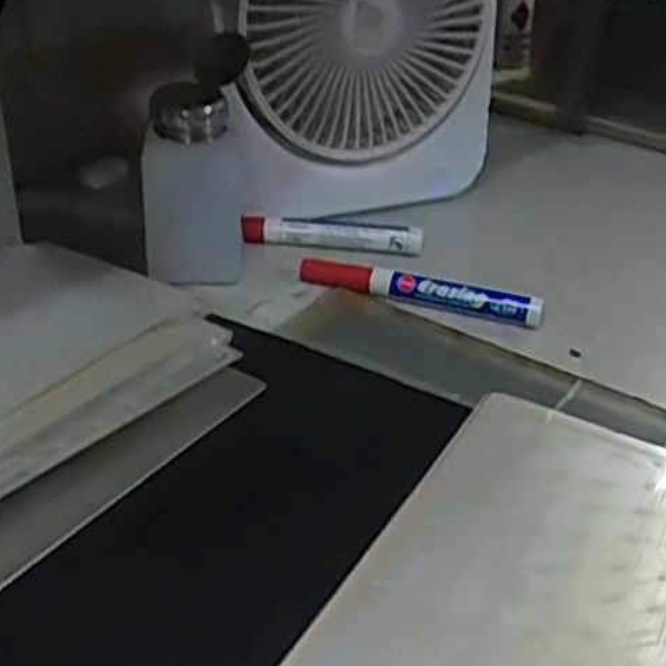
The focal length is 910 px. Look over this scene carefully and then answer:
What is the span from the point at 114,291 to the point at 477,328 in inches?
7.80

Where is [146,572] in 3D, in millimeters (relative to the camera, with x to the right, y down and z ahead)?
(-127, 162, 608)

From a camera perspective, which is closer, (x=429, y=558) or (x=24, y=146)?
(x=429, y=558)

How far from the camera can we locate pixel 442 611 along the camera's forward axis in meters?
0.32

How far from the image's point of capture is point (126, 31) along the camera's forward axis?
62.9 centimetres

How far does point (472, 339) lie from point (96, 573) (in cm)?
31.1

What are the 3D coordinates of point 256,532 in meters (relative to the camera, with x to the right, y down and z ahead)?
(-0.048, 0.127, 0.569)

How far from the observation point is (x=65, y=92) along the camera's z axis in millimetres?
665

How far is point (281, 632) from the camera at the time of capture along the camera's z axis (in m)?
0.58

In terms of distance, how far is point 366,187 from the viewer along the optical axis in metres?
0.61

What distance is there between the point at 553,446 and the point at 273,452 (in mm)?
188

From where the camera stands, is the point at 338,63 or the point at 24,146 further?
the point at 24,146

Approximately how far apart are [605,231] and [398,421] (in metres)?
0.26

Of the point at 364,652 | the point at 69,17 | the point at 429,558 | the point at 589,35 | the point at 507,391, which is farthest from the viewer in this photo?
the point at 589,35

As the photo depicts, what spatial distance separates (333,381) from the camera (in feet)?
1.58

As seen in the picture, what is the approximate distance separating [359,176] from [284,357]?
0.17 meters

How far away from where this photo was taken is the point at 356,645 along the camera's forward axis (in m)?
0.31

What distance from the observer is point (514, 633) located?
0.32 metres

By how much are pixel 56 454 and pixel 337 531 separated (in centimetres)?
22.4

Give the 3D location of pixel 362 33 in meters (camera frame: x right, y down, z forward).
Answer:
(0.018, -0.180, 0.562)

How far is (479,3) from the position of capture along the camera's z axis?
1.936 feet

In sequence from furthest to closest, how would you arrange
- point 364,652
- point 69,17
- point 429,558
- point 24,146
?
point 24,146 → point 69,17 → point 429,558 → point 364,652

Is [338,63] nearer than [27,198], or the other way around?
[338,63]
